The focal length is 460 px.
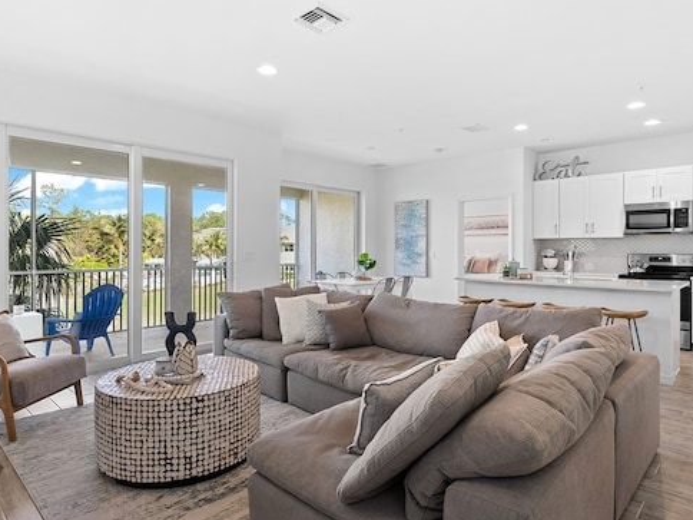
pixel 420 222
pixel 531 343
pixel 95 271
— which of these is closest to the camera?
pixel 531 343

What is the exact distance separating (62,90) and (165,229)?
5.43ft

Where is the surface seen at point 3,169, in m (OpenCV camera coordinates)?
(-3.06, -0.81, 4.00)

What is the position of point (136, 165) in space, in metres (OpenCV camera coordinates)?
(-2.23, -1.01, 4.80)

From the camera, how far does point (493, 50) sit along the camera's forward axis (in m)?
3.57

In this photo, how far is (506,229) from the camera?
942cm

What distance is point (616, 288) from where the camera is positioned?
4428 mm

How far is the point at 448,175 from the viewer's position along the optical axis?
7.77 metres

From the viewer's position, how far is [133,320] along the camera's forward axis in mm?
4818

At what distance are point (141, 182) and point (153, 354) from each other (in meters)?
1.88

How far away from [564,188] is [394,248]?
117 inches

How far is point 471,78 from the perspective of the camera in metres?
4.15

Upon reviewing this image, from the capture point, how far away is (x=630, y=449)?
2072 mm

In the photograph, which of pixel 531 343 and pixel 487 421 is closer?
pixel 487 421

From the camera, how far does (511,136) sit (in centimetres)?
626

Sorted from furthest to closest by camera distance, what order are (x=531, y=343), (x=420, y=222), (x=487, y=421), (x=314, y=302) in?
(x=420, y=222) > (x=314, y=302) > (x=531, y=343) > (x=487, y=421)

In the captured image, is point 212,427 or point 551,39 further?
point 551,39

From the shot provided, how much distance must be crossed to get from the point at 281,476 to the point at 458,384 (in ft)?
2.67

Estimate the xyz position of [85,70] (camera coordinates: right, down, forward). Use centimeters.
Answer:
(-229, -165, 393)

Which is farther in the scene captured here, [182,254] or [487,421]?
[182,254]

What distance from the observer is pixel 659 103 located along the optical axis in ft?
15.9

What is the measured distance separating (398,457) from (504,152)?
657 centimetres

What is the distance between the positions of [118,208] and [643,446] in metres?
4.83
